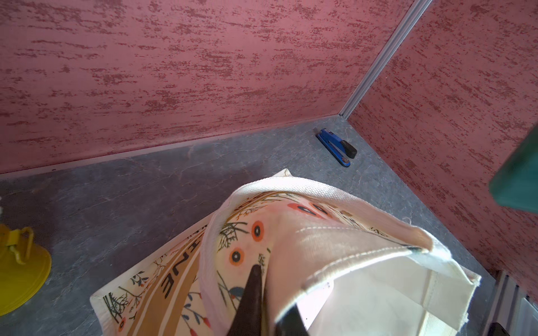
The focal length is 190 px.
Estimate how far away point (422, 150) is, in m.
0.70
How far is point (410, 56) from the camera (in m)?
0.67
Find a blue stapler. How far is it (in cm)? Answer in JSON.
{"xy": [329, 139], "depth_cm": 67.7}
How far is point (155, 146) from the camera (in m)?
0.50
